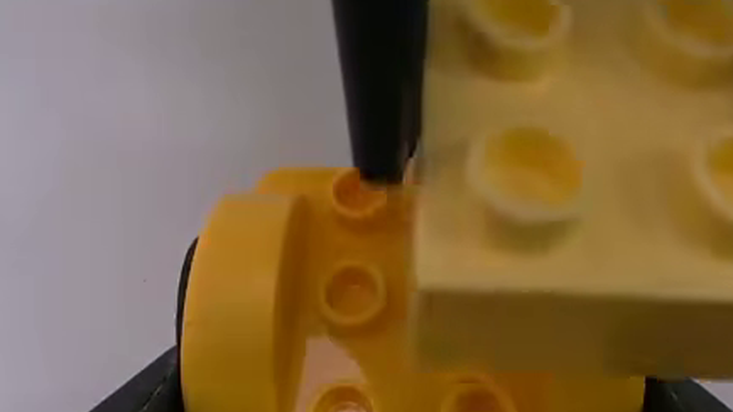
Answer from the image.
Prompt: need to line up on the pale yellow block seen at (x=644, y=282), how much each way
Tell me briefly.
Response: Jog 18 millimeters right and 42 millimeters up.

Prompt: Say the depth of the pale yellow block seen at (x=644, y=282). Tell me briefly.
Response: It's roughly 49 millimeters from the lens.

